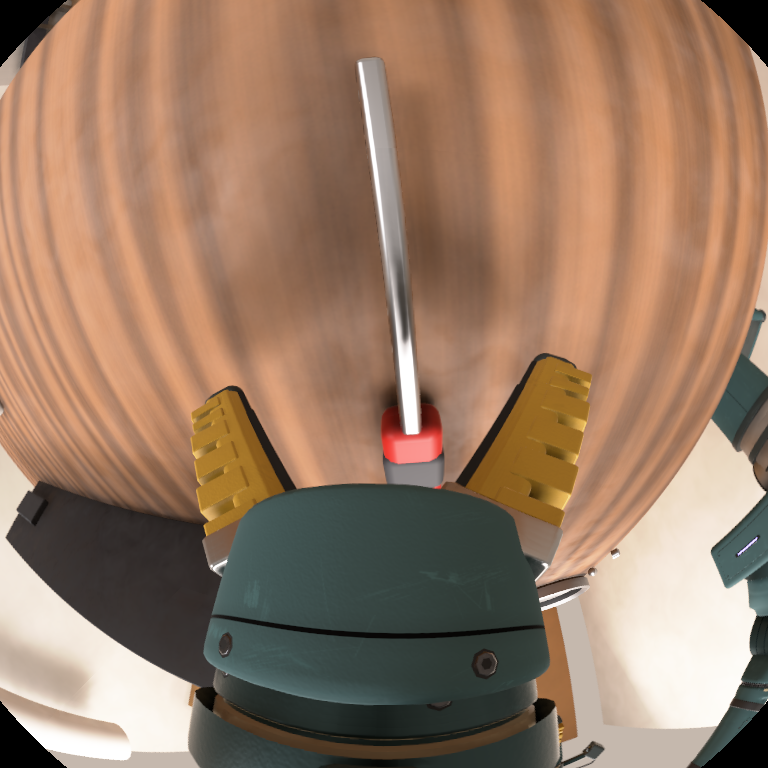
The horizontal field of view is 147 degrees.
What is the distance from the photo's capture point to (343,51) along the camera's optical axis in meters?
0.065

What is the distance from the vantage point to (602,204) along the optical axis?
0.096 m

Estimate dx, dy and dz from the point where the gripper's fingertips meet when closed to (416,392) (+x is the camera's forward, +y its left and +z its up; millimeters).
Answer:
(11, -13, 3)

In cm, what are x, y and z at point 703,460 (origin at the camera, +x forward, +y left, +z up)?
(90.9, -171.4, -41.0)

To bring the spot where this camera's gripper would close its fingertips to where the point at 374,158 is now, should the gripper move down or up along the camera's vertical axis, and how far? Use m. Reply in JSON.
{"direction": "up", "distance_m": 0.078}

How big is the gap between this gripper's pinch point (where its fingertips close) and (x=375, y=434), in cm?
6.4

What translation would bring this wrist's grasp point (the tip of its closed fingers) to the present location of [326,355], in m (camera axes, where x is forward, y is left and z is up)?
(0.029, 0.029, 0.021)

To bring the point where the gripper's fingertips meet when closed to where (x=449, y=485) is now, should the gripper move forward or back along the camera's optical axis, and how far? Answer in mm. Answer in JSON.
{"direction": "back", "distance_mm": 58}

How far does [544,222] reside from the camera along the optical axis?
10.6 centimetres

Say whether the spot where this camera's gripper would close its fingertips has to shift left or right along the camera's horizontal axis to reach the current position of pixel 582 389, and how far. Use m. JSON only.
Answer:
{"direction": "right", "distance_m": 0.062}

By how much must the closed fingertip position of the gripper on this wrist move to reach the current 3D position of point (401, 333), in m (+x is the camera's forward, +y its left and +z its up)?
(-0.006, -0.006, 0.026)

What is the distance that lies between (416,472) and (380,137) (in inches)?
5.99

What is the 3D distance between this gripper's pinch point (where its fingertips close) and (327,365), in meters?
0.047

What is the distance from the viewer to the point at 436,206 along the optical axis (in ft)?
0.348

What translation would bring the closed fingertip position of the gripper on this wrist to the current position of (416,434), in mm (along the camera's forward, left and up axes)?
(25, -15, -18)

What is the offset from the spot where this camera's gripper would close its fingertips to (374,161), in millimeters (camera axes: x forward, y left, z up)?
(-41, 4, 77)

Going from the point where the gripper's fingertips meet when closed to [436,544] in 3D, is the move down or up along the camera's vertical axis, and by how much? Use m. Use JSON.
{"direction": "down", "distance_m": 0.016}

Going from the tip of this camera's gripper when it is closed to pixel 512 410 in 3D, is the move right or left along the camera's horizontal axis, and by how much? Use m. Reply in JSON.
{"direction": "right", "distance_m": 0.037}
